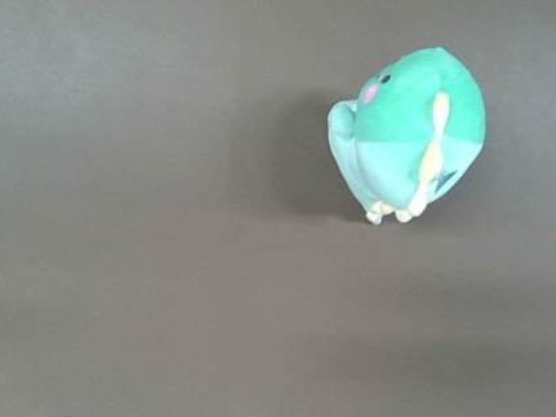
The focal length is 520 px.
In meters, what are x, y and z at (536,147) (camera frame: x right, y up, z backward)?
(0.284, 0.066, -0.579)

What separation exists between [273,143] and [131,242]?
0.196m

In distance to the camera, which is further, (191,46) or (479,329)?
(479,329)

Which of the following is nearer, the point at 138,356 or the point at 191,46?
the point at 191,46

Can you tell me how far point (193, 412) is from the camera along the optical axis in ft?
1.996

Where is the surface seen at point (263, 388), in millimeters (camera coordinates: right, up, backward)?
(-17, -216, -606)

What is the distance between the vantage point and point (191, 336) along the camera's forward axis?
598mm

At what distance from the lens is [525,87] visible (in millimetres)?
572

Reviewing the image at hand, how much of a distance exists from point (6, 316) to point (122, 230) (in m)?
0.177

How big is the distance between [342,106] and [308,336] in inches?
10.57

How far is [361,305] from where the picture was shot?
596 mm

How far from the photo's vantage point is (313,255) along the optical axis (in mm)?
589

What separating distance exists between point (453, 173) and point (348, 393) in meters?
0.326

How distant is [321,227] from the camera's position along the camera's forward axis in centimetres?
58.6

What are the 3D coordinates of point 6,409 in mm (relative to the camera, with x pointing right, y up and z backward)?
(-334, -246, -606)

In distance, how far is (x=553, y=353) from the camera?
0.604 m

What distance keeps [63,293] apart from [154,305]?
10.7 cm

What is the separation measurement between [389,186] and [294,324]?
0.239 metres

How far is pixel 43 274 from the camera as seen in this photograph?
58.8 cm

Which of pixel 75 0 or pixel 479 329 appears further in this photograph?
pixel 479 329

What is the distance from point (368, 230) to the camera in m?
0.587
